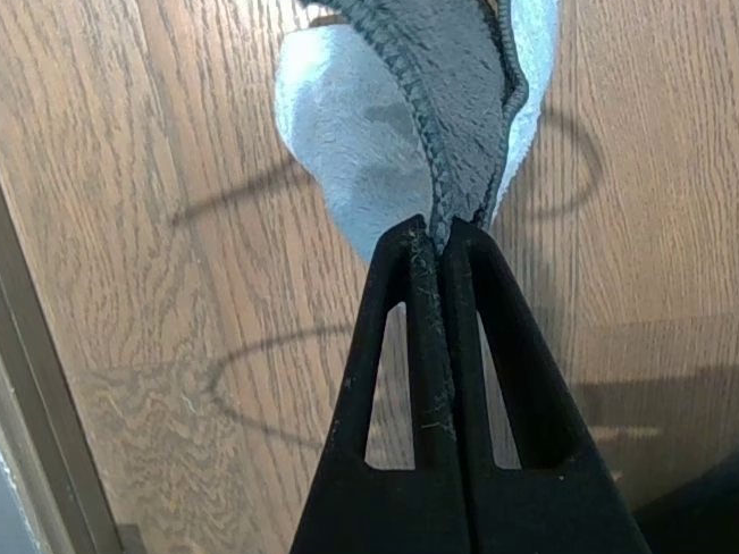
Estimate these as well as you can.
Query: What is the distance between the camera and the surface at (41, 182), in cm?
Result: 47.7cm
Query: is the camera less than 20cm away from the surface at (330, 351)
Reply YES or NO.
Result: NO
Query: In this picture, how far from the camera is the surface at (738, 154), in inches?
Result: 18.3in
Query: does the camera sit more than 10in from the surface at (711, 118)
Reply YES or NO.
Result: YES
